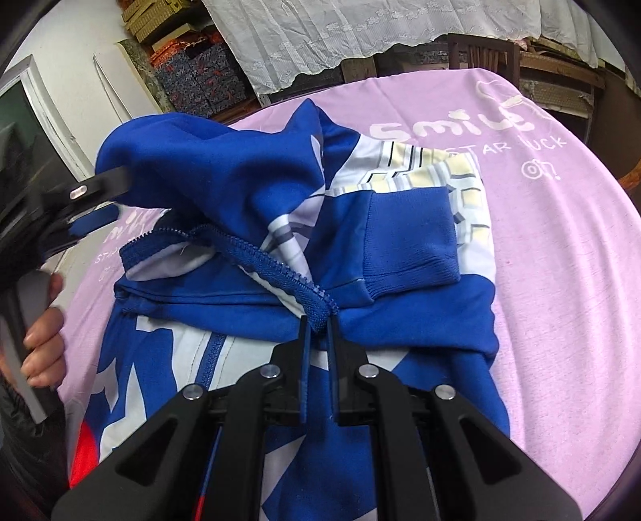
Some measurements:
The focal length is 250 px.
The depth of the spot at pixel (151,110) is 100.7 cm.
Relative to the camera, the spot at pixel (190,330) sits at a depth of 15.7 cm.
Of the two, the spot at pixel (180,251) and the spot at pixel (392,221), the one nearest the camera is the spot at pixel (392,221).
Between the spot at pixel (392,221) and the spot at pixel (190,330), the distance is 15.3 cm.
The camera sees the spot at pixel (245,114) at a depth of 104.6 cm.
